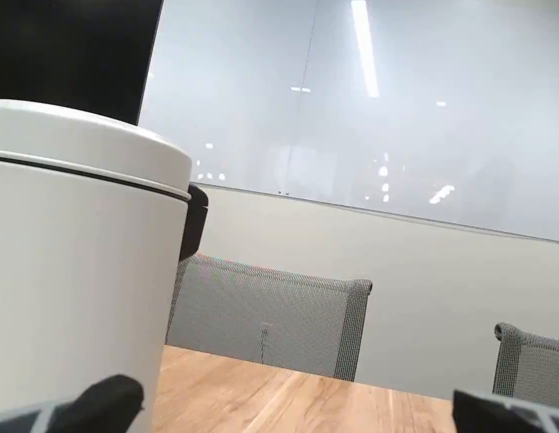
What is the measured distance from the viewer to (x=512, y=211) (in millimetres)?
2408

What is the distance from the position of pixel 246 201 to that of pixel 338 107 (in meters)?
0.71

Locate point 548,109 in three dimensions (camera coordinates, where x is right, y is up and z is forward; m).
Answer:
(1.384, 0.573, 2.427)

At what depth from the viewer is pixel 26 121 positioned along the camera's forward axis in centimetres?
26.4

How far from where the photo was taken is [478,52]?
2535 millimetres

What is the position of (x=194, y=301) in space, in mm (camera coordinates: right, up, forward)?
(-186, -179, 1047)

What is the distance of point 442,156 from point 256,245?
1.09m

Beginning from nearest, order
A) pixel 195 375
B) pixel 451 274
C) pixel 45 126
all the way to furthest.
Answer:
1. pixel 45 126
2. pixel 195 375
3. pixel 451 274

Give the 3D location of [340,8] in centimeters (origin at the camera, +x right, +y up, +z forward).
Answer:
(33.2, 116.5, 271.7)

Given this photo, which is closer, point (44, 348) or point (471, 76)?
point (44, 348)

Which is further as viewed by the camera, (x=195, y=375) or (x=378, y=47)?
(x=378, y=47)

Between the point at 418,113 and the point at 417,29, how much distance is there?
1.545 ft

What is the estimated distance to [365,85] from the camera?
2.64m

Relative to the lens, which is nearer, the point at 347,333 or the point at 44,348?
the point at 44,348

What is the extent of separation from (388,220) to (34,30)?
219.4 centimetres

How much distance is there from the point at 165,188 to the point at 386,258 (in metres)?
2.29

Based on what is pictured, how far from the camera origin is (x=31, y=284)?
10.44 inches

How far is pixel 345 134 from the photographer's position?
262.6cm

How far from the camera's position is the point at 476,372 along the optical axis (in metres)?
2.35

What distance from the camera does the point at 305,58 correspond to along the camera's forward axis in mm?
2720

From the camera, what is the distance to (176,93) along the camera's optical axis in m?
2.85

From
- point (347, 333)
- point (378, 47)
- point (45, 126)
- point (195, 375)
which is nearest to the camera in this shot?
point (45, 126)

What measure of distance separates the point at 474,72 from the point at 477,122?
26.9 cm
